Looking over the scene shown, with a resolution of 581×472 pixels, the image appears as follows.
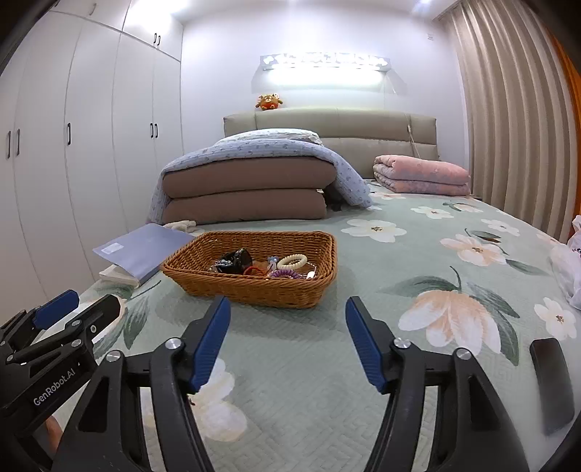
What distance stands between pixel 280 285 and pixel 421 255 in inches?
13.93

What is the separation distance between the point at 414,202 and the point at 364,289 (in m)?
0.809

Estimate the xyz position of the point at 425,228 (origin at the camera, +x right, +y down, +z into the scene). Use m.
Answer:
(0.426, -0.041, 0.605)

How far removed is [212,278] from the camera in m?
0.296

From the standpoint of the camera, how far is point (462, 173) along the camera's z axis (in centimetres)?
105.8

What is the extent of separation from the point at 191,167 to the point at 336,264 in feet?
2.100

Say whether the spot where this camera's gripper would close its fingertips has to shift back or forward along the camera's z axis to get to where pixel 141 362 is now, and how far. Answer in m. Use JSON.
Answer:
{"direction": "back", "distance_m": 0.065}

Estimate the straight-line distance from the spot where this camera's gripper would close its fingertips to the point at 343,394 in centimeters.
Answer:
14.0

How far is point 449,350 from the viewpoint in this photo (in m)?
0.202

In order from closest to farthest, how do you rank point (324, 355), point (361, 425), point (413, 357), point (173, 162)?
point (413, 357) → point (361, 425) → point (324, 355) → point (173, 162)

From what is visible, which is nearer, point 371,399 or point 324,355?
point 371,399

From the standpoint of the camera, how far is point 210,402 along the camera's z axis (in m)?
0.176

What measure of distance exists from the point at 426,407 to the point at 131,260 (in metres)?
0.579

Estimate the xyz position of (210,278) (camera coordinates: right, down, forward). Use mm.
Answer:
(-111, 51, 296)

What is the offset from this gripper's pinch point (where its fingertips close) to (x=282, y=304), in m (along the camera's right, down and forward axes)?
(-0.011, 0.055, 0.187)

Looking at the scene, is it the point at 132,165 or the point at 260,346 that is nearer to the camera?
the point at 260,346

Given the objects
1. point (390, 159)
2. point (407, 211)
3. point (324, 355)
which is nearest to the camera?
point (324, 355)

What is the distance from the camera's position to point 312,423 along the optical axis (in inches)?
6.10

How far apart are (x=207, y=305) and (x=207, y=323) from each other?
26.7 cm

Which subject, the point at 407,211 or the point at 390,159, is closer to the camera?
the point at 407,211

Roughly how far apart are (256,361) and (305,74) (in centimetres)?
210.8

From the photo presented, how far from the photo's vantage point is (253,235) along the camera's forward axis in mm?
456

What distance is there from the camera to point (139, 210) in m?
1.321

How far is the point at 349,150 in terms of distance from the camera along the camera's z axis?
1.607 metres

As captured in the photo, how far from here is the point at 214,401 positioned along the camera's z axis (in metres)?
0.179

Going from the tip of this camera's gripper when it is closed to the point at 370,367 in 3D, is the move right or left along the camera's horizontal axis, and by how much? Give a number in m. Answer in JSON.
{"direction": "right", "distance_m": 0.032}

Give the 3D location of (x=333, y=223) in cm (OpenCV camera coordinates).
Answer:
(13.6, -5.7, 68.7)
